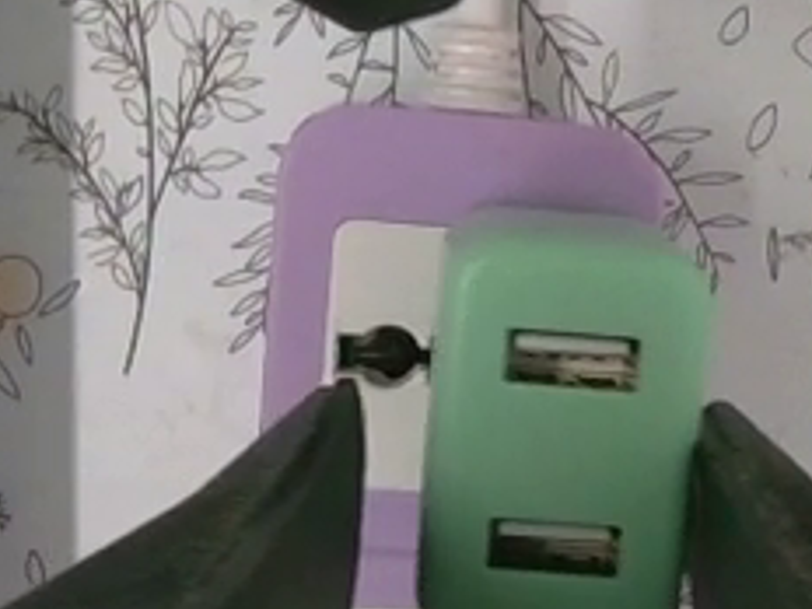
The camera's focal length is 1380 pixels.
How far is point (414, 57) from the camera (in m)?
0.20
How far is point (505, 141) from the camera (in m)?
0.17
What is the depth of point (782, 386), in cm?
21.1
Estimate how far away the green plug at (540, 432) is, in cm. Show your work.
Real span ~ 2.5 cm
Edges: (427, 422), (696, 446)
Span in the image = sqrt((696 - 427)**2 + (446 - 422)**2) = 270 px
Distance = focal length * real span / span in the image = 1380 * 2.5 / 270 = 12.8 cm
